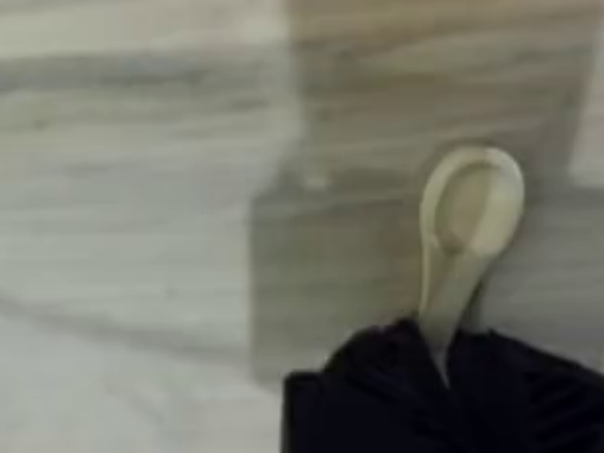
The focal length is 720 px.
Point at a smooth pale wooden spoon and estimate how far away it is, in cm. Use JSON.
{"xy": [477, 190], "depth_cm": 19.1}
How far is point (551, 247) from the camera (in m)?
0.194
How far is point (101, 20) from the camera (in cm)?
16.5
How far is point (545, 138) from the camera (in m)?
0.179
